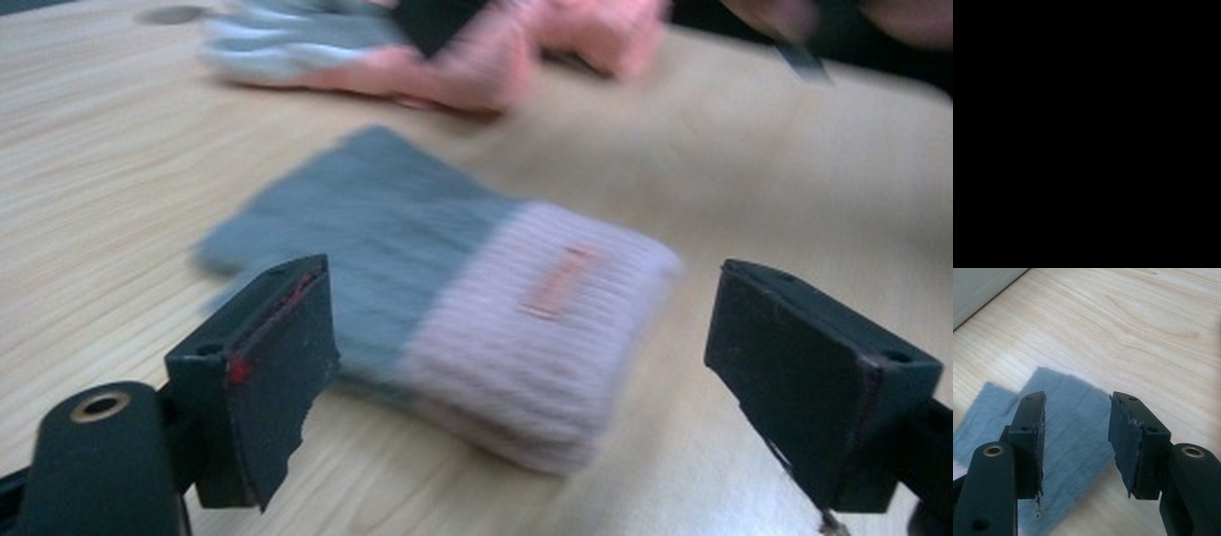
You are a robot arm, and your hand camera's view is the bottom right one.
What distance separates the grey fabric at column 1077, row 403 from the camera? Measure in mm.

184

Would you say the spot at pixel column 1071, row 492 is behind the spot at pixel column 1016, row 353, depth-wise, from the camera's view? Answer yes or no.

No

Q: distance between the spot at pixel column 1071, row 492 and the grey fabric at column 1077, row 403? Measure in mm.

64

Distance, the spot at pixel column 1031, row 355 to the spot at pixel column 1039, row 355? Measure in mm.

7

